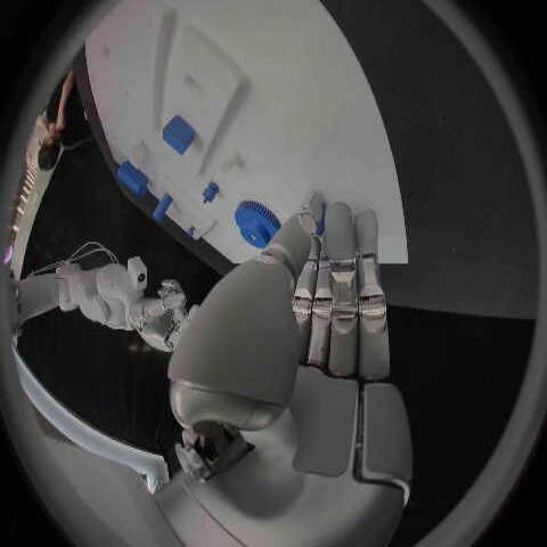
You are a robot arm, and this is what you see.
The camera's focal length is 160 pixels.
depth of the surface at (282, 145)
9.1 cm, roughly.

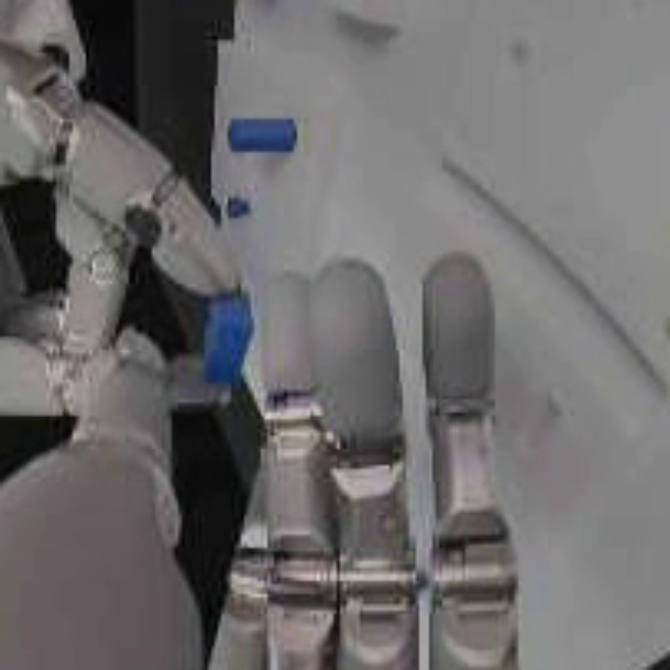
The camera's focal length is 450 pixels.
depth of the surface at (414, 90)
18.6 cm, roughly.

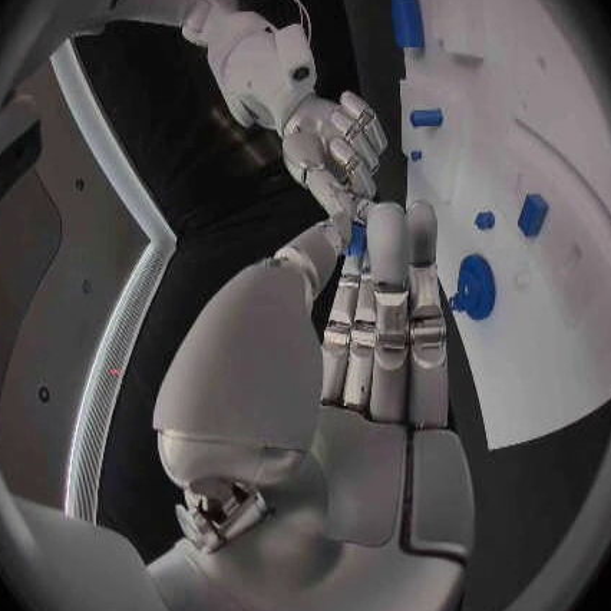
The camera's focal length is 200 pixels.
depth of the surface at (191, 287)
125.1 cm, roughly.

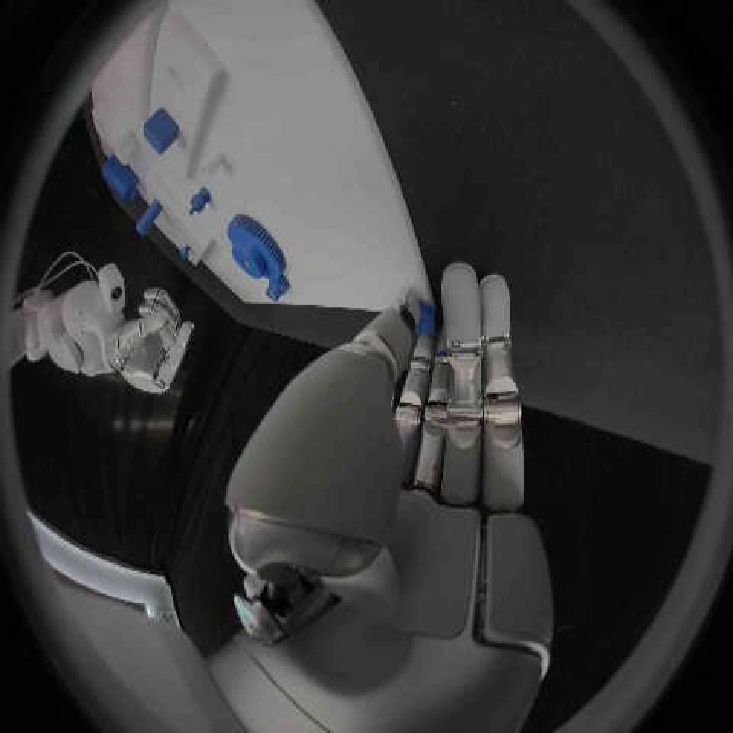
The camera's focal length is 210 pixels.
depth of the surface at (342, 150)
7.3 cm, roughly.

